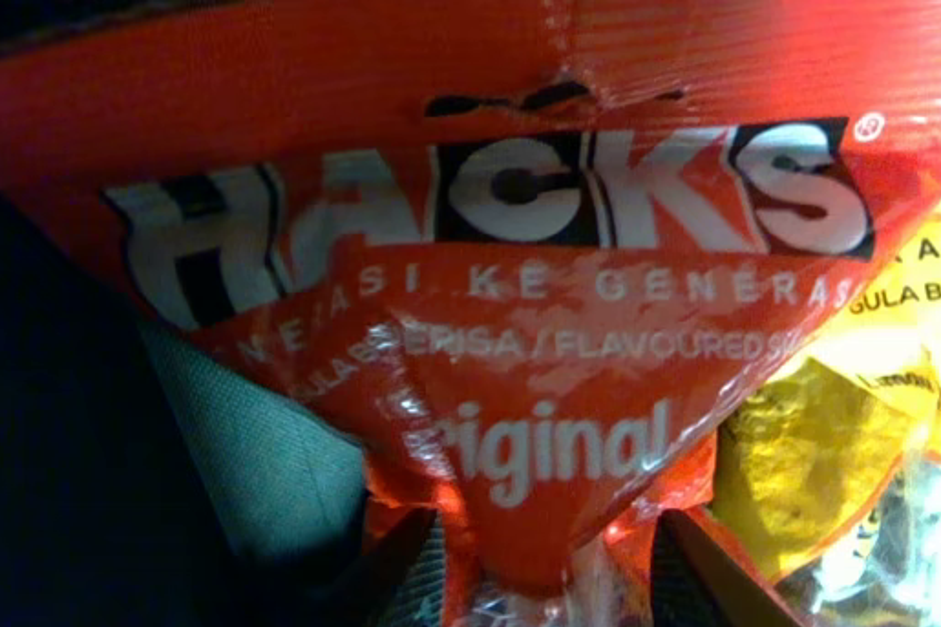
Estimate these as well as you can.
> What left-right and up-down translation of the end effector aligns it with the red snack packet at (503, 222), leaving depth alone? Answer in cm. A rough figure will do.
left: 0cm / up: 5cm
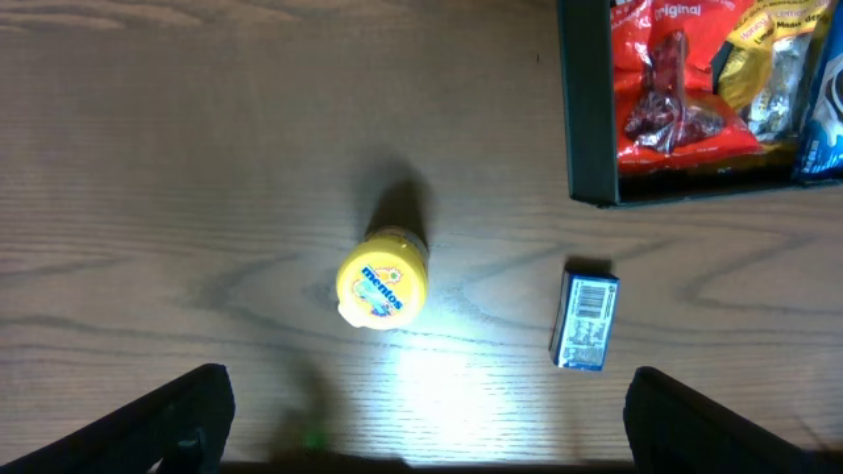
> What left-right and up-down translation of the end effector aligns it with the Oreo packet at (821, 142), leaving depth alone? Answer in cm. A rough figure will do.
right: 26cm / up: 0cm
